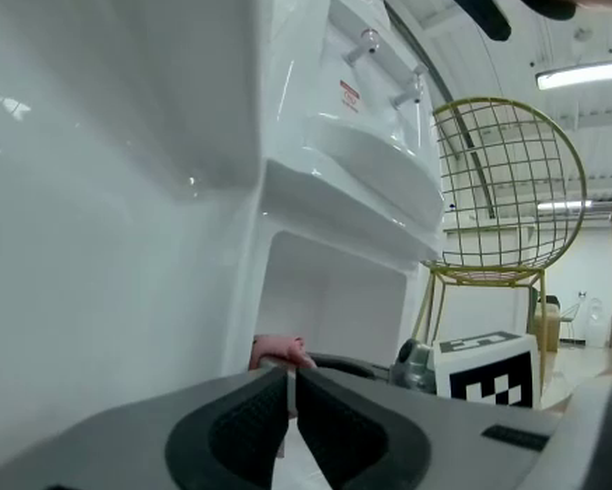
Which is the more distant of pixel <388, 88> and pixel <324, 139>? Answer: Pixel <388, 88>
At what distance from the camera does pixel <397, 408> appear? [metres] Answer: 0.059 meters
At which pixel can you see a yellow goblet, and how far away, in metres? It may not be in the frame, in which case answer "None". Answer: None
